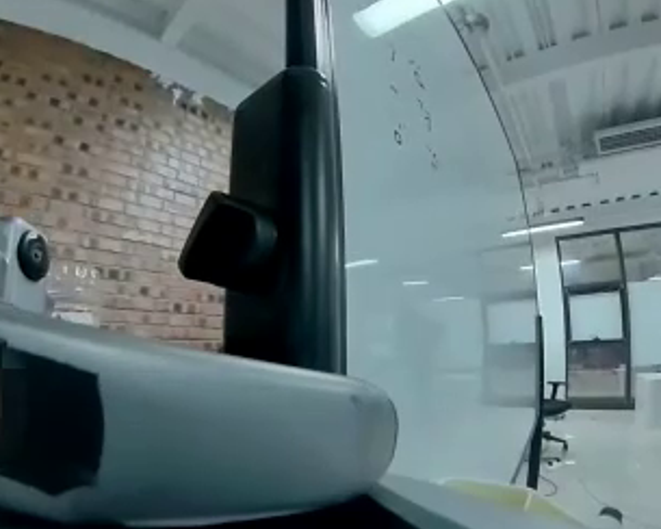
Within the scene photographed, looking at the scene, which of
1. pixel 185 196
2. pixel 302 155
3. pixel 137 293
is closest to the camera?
pixel 302 155

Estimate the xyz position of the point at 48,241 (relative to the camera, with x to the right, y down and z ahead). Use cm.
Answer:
(-93.3, -10.8, 87.2)

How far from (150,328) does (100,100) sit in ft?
3.110

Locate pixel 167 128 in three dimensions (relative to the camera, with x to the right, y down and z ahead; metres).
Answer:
(-0.698, -0.620, 1.315)

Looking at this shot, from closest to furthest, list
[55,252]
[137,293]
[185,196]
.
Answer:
1. [55,252]
2. [137,293]
3. [185,196]

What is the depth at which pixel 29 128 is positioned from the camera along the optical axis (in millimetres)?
854

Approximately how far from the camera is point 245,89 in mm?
1741

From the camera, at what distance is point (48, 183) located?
2.942 ft

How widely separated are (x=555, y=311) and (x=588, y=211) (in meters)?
1.155

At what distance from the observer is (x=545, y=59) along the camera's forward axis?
5.350ft

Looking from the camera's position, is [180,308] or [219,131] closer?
[180,308]

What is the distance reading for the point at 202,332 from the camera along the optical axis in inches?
50.52

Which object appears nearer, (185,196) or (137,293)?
(137,293)

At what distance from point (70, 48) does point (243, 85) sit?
92.6 cm

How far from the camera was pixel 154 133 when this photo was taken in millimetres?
1261

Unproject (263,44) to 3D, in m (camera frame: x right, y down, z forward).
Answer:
(-0.342, -1.239, 1.668)

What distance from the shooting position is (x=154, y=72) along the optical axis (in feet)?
4.262

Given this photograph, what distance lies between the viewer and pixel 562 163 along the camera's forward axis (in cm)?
262.1

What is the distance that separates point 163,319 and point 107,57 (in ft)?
3.813

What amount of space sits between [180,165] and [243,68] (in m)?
0.825

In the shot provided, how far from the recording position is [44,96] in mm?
904

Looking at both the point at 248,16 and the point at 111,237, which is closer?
the point at 111,237

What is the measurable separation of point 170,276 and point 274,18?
1411 mm
